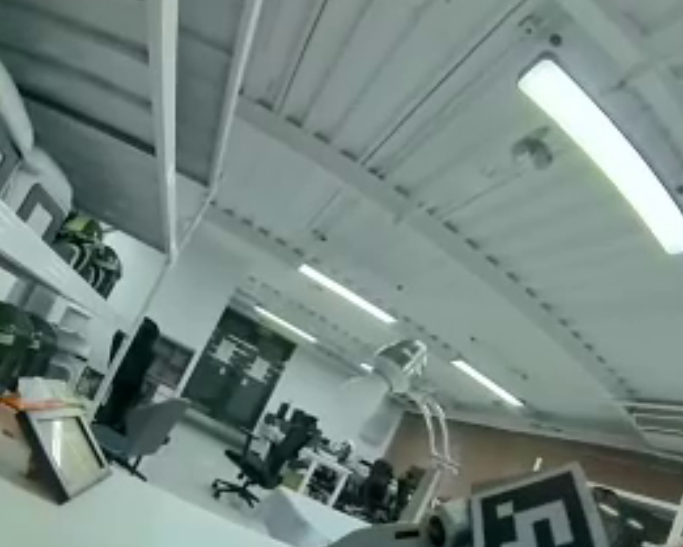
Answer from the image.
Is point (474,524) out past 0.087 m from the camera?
Yes.
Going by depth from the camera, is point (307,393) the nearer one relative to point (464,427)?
Yes.
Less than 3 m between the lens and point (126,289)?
No.
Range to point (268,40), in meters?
2.38
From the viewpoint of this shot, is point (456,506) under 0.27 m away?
Yes.
